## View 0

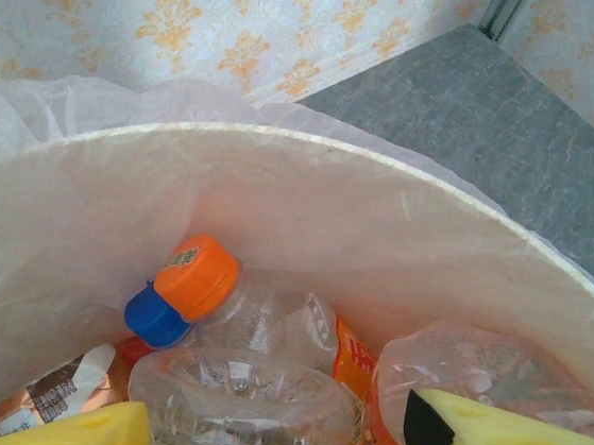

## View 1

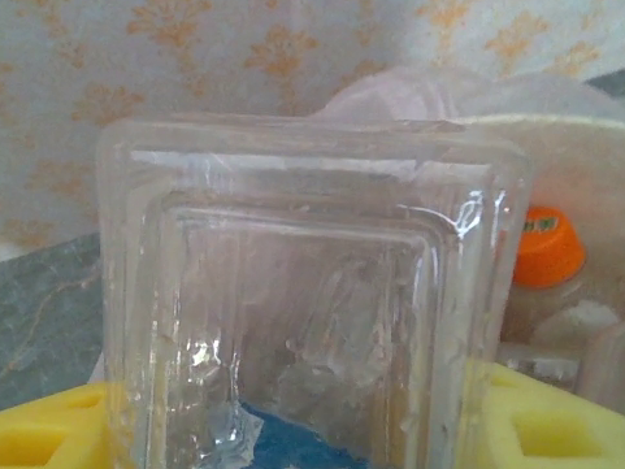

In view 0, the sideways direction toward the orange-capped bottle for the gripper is left.
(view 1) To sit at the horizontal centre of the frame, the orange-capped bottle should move left.
